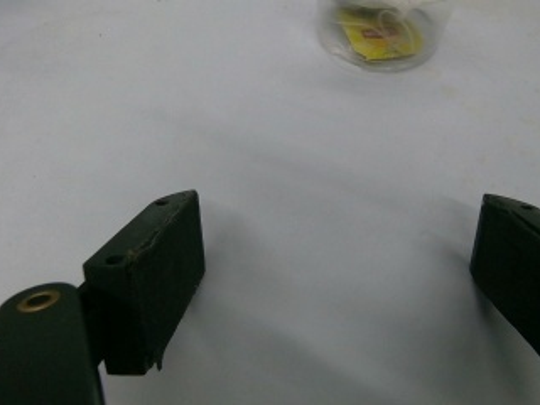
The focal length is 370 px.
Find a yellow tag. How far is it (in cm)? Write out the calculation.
Location: (382, 36)
Opposite edges: (346, 34), (419, 34)
Size in pixels = 419 - 346 = 73 px
Physical size ≈ 3.0 cm
Distance from the camera = focal length × physical size / size in pixels = 370 × 3.0 / 73 = 15.2 cm
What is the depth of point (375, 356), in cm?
9.2
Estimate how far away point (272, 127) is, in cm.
12.6
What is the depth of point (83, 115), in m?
0.127
